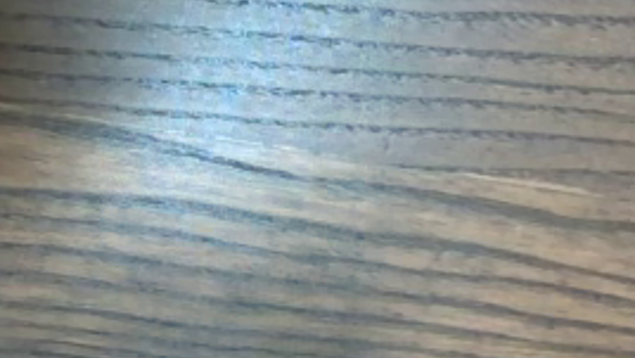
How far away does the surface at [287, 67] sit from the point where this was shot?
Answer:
0.149 meters
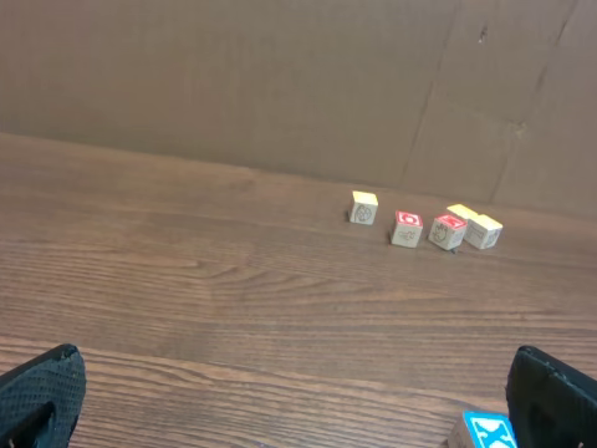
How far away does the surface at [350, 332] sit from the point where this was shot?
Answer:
0.344 meters
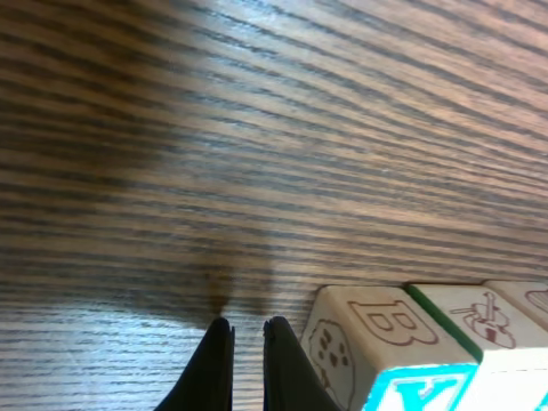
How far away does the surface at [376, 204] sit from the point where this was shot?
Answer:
0.101 meters
